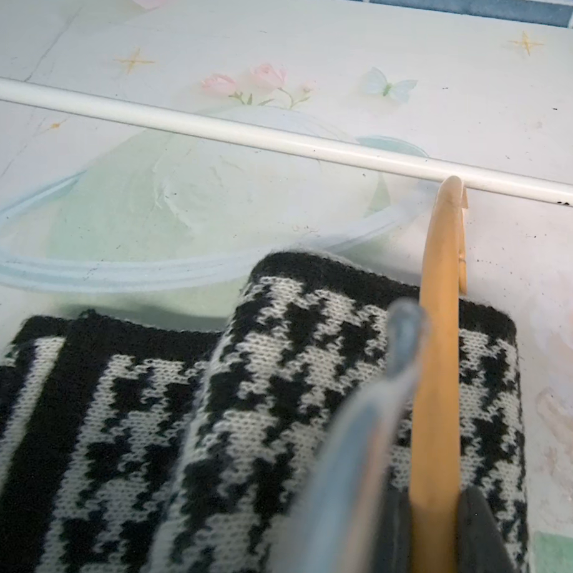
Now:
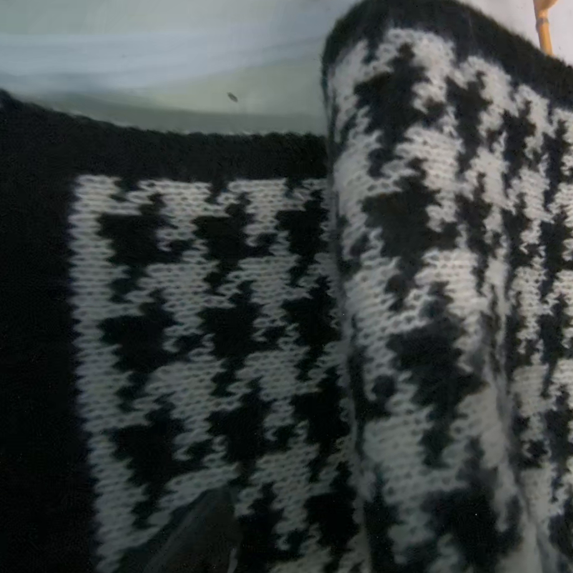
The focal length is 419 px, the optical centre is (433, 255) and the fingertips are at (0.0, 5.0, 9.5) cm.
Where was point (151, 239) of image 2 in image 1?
[138, 395]
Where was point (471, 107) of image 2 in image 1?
[308, 320]
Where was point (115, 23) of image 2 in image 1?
[190, 253]
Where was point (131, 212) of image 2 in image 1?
[133, 377]
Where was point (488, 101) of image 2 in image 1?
[327, 316]
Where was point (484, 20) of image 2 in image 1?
[337, 266]
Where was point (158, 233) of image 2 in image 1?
[143, 392]
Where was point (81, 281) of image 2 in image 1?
[90, 416]
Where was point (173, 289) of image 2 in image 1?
[138, 429]
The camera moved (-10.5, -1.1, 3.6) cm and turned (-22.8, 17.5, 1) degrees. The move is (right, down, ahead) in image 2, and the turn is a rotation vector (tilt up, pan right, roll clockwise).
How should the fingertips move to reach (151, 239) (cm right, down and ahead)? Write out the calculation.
Same point in image 1: (138, 395)
Lens distortion: small
Corrected for the turn = (138, 395) rotated by (22.8, -17.5, -1) degrees = (-81, 246)
Shift in x = -81 − 151 = -232 px
Pixels from centre = -81 − 433 = -514 px
Depth = (focal length × move right − pixels from centre × move ahead) ÷ shift = (419 × (-10.5) − (-514) × 3.6) ÷ (-232) = (-4399.5 − (-1850.4)) ÷ (-232) = -2549.1 ÷ (-232) = 11.0 cm
Right of the camera = (x − centre x) × depth ÷ focal length = (151 − 433) × 11.0 ÷ 419 = -7.4 cm
Down from the camera = (y − centre y) × depth ÷ focal length = (239 − 255) × 11.0 ÷ 419 = -0.4 cm
From the fingertips = (right, down, depth) − fingertips = (-7.4, -0.4, 11.0) − (0.0, 5.0, 9.5) = (-7.4, -5.4, 1.5) cm
Between the fingers? no
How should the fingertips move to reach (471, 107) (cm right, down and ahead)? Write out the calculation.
Same point in image 1: (308, 320)
Lens distortion: small
Corrected for the turn = (308, 320) rotated by (22.8, -17.5, -1) degrees = (143, 150)
Shift in x = 143 − 471 = -328 px
Pixels from centre = 143 − 433 = -290 px
Depth = (focal length × move right − pixels from centre × move ahead) ÷ shift = (419 × (-10.5) − (-290) × 3.6) ÷ (-328) = (-4399.5 − (-1044)) ÷ (-328) = -3355.5 ÷ (-328) = 10.2 cm
Right of the camera ≈ 0.9 cm
Down from the camera ≈ -3.4 cm
From the fingertips = (right, down, depth) − fingertips = (0.9, -3.4, 10.2) − (0.0, 5.0, 9.5) = (0.9, -8.4, 0.7) cm
Between the fingers? no
